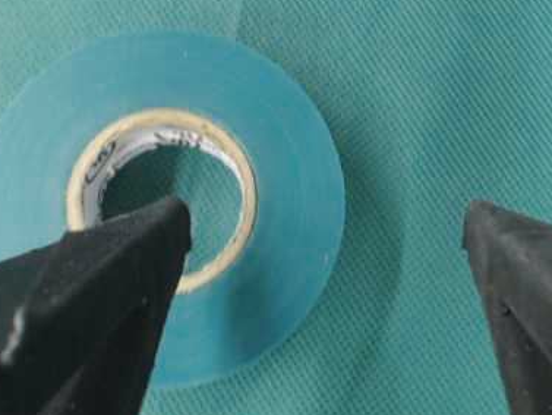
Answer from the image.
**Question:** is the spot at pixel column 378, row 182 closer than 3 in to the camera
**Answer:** nope

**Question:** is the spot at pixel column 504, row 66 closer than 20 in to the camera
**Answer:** yep

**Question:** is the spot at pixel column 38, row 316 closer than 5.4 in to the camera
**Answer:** yep

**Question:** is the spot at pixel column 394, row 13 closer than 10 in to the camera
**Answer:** yep

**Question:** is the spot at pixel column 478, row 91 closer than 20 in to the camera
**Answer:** yep

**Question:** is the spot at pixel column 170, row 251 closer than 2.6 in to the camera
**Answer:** nope

